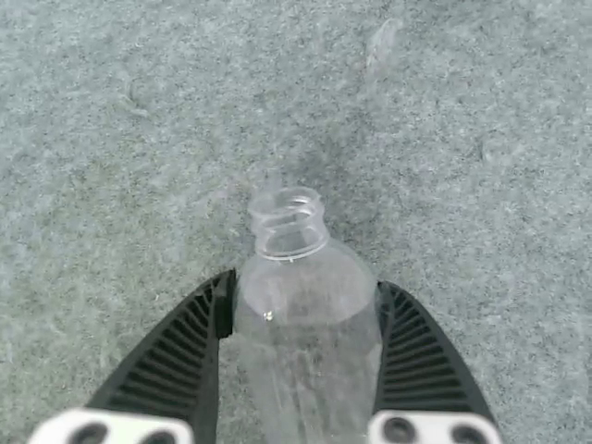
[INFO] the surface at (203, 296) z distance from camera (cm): 12.2
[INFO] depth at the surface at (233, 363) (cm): 22.2
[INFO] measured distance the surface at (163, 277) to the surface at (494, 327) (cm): 18.7
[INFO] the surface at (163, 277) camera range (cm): 23.9
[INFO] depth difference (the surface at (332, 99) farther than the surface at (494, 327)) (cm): 6.0
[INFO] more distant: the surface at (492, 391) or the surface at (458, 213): surface at (458, 213)
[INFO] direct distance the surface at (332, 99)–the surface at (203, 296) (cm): 20.5
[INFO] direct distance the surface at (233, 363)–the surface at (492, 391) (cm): 13.6
